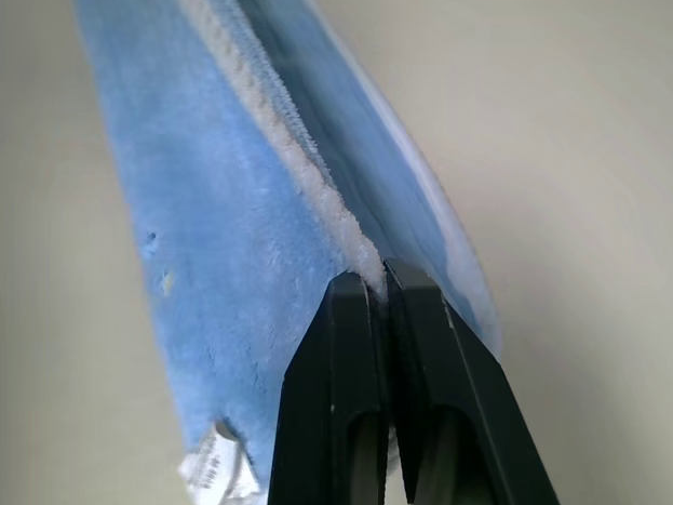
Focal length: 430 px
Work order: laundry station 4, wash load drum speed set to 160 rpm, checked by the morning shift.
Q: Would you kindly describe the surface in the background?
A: It is a plain, pale beige or off-white surface.
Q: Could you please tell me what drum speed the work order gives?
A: 160 rpm
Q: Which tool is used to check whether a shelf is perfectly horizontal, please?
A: A spirit level
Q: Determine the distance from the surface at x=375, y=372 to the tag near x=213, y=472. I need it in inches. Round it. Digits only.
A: 3
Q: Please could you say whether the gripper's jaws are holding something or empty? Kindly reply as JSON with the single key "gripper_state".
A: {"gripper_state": "holding something"}
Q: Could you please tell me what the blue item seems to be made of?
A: It seems to be made of a soft, plush fabric, rather like towelling.
